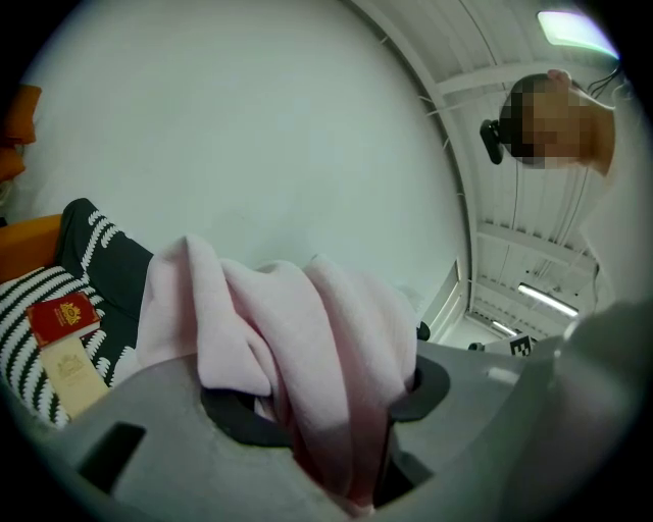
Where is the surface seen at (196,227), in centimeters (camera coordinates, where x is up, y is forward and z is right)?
(13.5, 54.8, -56.8)

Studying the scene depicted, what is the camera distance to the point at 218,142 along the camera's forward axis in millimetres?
477

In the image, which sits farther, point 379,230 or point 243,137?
point 379,230

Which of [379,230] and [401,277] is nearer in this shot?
[379,230]

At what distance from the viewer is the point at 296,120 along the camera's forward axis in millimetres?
593

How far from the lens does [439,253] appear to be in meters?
1.725

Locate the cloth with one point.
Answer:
(297, 335)

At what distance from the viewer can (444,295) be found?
2994 millimetres

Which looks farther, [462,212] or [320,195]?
[462,212]

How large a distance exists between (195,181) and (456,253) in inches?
126.02

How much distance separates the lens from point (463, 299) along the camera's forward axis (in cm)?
378.7

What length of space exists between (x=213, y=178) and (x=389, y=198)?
104.9 centimetres

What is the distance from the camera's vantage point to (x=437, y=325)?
350.9 cm

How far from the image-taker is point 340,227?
0.904 m

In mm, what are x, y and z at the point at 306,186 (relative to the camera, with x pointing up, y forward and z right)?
(368, 732, -102)

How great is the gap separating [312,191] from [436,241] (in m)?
1.588

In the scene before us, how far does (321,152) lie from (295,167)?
0.563 ft

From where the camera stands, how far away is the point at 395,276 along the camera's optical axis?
1351 millimetres
